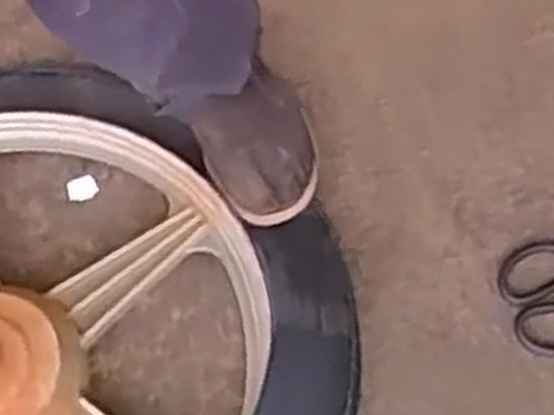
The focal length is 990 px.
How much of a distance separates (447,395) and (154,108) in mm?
369

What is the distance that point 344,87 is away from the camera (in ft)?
3.307

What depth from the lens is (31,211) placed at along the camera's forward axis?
3.185 ft

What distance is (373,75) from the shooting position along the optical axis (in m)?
1.015

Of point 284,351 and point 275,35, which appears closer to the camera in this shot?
point 284,351

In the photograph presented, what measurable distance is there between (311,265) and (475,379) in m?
0.176

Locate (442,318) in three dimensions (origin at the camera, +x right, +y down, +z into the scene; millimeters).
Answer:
(150, 99, 891)

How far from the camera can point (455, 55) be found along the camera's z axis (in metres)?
1.035

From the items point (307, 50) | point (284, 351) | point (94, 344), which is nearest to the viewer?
point (284, 351)

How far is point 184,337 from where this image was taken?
89.9cm

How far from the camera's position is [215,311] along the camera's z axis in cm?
92.3

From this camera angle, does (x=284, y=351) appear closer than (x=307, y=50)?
Yes

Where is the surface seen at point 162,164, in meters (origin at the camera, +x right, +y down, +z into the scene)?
(-0.099, -0.039, 0.898)

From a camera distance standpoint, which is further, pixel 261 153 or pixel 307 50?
pixel 307 50

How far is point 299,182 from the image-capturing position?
88.3cm

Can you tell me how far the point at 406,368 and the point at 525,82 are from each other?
1.102ft

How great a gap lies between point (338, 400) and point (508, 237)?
0.823ft

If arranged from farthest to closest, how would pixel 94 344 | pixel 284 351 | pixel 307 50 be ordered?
pixel 307 50
pixel 94 344
pixel 284 351

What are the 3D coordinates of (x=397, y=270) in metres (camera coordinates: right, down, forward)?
(0.112, 0.057, 0.913)

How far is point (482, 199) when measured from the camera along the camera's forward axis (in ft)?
3.116

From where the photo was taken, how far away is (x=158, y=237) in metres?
0.895

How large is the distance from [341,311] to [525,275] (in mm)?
193

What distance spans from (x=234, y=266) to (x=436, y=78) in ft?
1.009
